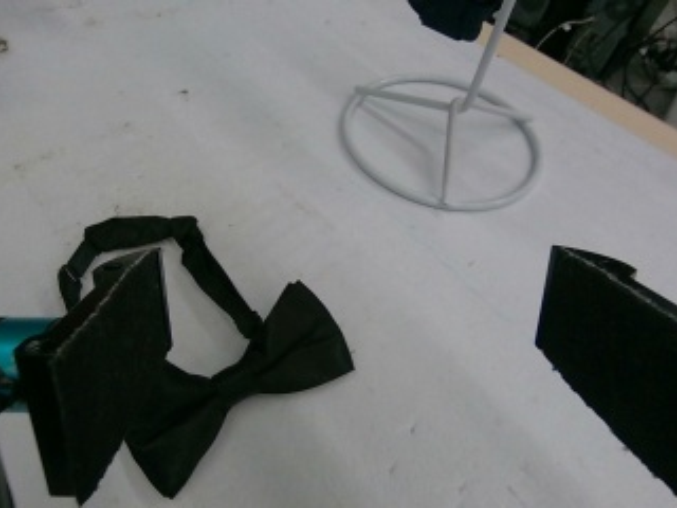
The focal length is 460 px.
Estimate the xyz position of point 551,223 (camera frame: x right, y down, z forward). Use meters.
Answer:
(0.128, -0.019, 0.287)

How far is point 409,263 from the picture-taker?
0.256 m

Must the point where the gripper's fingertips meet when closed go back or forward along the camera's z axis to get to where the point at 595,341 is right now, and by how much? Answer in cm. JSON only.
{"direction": "back", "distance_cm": 2.9}

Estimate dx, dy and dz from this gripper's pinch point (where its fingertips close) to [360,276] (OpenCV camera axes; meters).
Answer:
(0.011, 0.003, 0.134)

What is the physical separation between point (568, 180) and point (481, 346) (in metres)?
0.147

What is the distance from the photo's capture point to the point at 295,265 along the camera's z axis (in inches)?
9.66

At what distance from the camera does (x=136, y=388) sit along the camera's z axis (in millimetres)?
80

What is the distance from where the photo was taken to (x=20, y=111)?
0.289 m

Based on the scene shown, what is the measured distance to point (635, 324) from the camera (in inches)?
2.97

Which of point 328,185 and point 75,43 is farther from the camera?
point 75,43

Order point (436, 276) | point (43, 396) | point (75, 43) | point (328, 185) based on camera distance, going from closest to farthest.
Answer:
1. point (43, 396)
2. point (436, 276)
3. point (328, 185)
4. point (75, 43)

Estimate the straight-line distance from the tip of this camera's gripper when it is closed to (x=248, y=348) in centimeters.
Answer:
10.3

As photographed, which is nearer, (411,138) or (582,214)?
(582,214)

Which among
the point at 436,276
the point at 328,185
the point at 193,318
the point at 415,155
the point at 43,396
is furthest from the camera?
the point at 415,155

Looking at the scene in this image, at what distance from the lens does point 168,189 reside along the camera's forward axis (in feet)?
0.871

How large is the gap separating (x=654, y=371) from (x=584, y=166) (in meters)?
0.289

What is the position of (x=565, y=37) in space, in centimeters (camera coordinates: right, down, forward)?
(73.5, -70.5, 154.1)

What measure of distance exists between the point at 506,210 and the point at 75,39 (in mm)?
346

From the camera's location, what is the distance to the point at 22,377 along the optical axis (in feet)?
0.189

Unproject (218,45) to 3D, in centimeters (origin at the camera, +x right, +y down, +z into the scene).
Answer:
(-9.6, -16.8, 36.1)

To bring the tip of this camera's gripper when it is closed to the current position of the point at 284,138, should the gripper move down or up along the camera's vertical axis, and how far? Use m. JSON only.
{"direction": "up", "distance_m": 0.085}

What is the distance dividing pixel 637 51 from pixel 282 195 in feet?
6.292

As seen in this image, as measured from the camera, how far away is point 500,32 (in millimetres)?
258

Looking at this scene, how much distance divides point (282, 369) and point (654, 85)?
1.936 metres

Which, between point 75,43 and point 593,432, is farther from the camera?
point 75,43

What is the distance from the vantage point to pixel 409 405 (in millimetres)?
209

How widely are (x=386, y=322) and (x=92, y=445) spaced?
17.7cm
